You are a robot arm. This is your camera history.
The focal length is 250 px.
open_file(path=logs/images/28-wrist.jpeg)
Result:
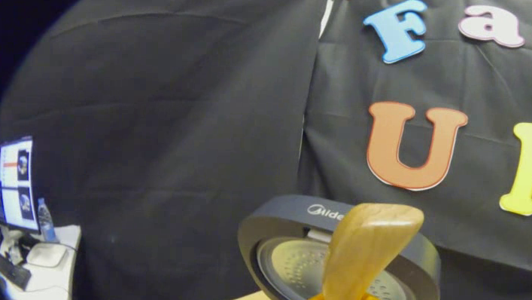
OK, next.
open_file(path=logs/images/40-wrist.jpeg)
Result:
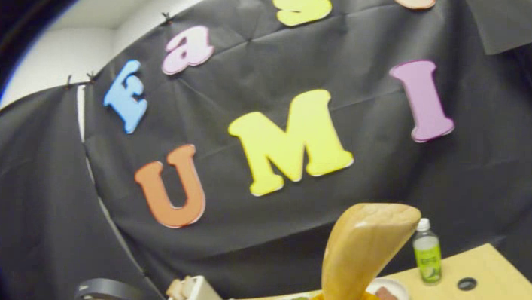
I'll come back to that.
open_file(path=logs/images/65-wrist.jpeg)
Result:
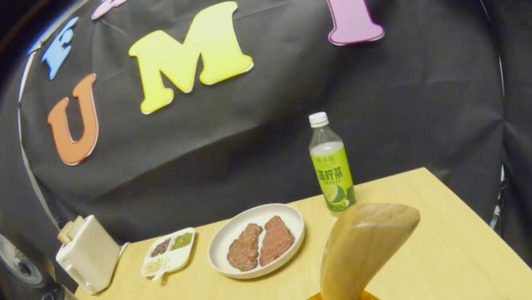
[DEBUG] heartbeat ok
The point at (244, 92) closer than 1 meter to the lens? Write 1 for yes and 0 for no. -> 1
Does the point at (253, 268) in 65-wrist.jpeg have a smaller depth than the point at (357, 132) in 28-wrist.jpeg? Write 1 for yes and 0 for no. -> 1
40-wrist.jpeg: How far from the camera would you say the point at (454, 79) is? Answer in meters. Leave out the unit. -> 0.641
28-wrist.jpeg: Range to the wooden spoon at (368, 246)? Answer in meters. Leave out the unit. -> 0.078
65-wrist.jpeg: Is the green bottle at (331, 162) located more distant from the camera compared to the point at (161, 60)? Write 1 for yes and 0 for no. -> 0
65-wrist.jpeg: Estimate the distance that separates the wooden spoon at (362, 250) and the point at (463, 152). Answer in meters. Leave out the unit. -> 0.797
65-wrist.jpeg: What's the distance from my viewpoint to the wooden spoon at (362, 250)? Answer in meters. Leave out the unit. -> 0.078
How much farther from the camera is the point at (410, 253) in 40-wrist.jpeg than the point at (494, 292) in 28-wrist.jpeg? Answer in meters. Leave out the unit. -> 0.319
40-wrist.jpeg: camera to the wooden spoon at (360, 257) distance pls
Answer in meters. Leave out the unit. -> 0.080
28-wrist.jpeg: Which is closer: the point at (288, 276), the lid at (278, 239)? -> lid at (278, 239)
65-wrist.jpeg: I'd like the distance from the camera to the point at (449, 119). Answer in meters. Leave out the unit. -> 0.597
